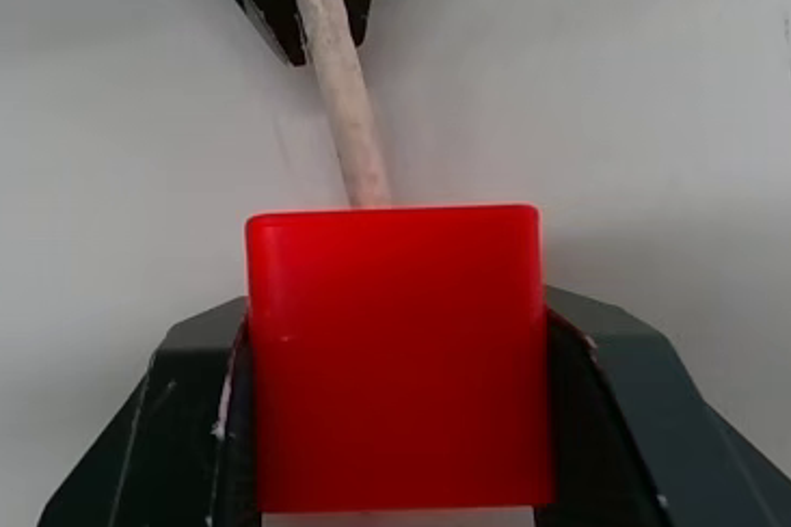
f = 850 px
will need to grip the red block, how wide is it
Give it in inches. Use a full sentence. The estimated width of the red block is 1.1 inches.
What's the z-distance of the red block from the camera? Give it in inches. Use a full sentence. Relative to the camera, the red block sits at a depth of 3.2 inches.
